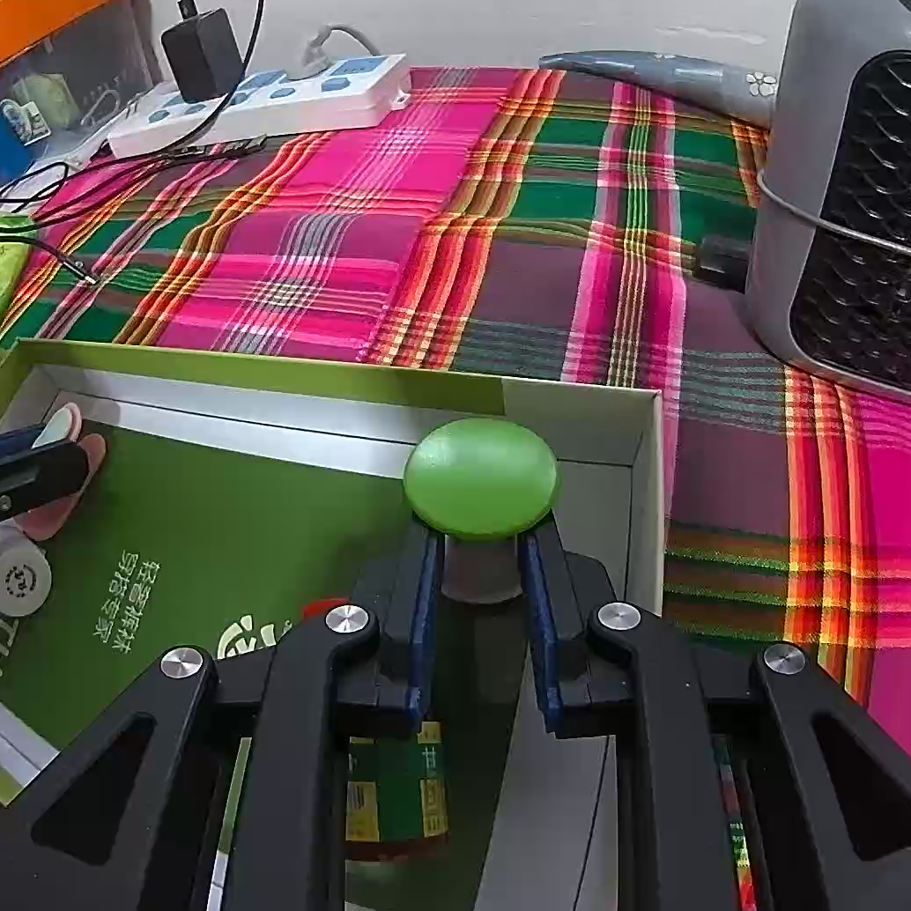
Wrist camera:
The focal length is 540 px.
**open gripper how much for the green knob near (x=480, y=480)? A rough figure will do. Reply in plain English.**
The green knob near (x=480, y=480) is approximately 3cm in width.

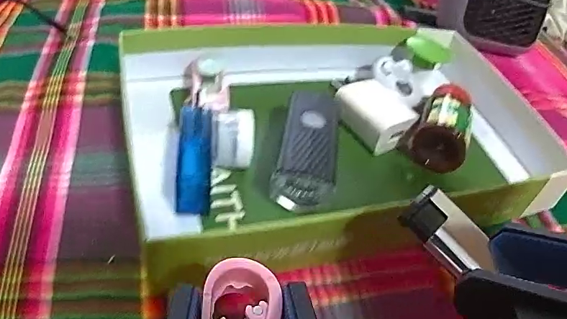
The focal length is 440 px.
**open gripper how much for the white adapter near (x=375, y=113)? A rough figure will do. Reply in plain English.**
The white adapter near (x=375, y=113) is approximately 4cm in width.

